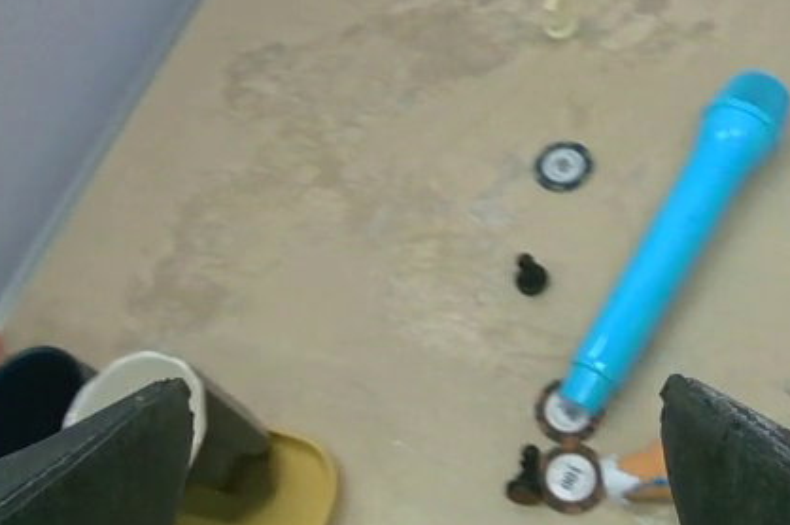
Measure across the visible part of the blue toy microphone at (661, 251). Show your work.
Physical size ≈ 25.2 cm
Opposite edges: (545, 433), (773, 77)
Size in pixels = sqrt((773 - 545)^2 + (433 - 77)^2) = 423 px
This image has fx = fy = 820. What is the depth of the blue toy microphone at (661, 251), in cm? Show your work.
Depth = focal length * physical size / size in pixels = 820 * 25.2 / 423 = 48.9 cm
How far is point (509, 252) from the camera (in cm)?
53.7
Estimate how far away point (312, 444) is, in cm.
50.8
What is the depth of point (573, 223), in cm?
53.3
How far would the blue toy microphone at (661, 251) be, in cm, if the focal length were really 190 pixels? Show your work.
Depth = focal length * physical size / size in pixels = 190 * 25.2 / 423 = 11.3 cm
